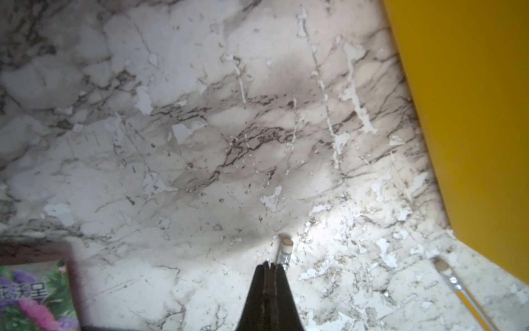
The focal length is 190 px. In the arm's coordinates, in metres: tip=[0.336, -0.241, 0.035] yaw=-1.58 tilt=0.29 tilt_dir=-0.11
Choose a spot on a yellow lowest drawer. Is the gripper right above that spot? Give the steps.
Yellow lowest drawer: pixel (467, 145)
Going straight down, the gripper lands at: (266, 249)
Offset right in the image: about 0.078 m
Offset up in the image: about 0.062 m
Image right, in the arm's axes = (cos(yaw), sin(yaw)) = (cos(-1.58), sin(-1.58)) = (-0.009, -1.000)
Image up, in the arm's axes = (-sin(yaw), cos(yaw)) = (1.000, -0.009)
Move = offset right * image right + offset up * image up = 0.078 * (-0.009, -1.000) + 0.062 * (1.000, -0.009) = (0.061, -0.079) m
New position = tip + move = (0.336, -0.241) + (0.061, -0.079) = (0.397, -0.320) m
Distance to move = sqrt(0.061^2 + (-0.079)^2) = 0.100 m
Lined up (within 0.02 m)? 0.100 >= 0.02, so no
